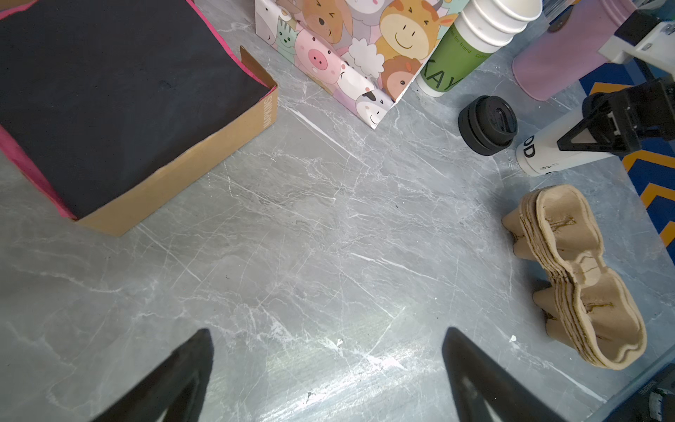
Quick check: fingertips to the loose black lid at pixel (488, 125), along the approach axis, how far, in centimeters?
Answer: 31.3 cm
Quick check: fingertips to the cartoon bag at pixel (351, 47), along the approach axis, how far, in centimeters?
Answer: 24.9 cm
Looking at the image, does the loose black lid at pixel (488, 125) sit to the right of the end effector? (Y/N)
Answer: Y
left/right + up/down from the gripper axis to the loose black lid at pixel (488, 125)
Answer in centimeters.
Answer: right 24.2 cm, up 3.0 cm
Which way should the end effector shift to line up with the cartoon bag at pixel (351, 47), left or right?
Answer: right
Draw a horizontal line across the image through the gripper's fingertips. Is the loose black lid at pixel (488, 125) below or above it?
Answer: above
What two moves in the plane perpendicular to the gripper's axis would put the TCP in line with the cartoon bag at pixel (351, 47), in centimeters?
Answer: right 2.4 cm, up 11.8 cm
